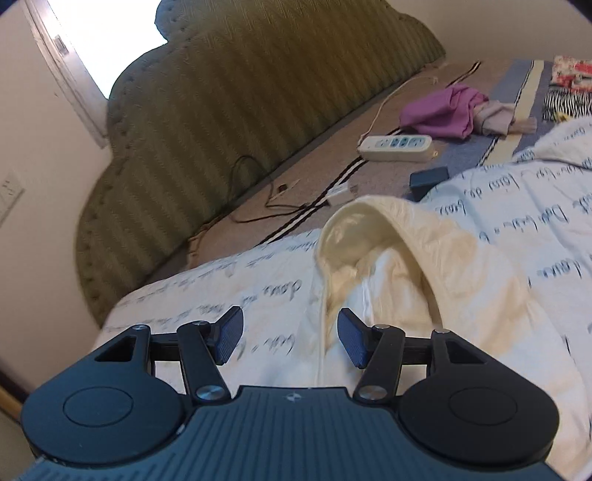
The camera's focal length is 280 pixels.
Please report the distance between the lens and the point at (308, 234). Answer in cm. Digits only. 38.2
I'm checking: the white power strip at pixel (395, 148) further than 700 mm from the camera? no
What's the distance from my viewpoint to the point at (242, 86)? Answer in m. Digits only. 0.728
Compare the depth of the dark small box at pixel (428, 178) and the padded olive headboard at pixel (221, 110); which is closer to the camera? dark small box
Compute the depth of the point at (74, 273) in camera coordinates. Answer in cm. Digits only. 63.7
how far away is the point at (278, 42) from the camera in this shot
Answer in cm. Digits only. 73.7
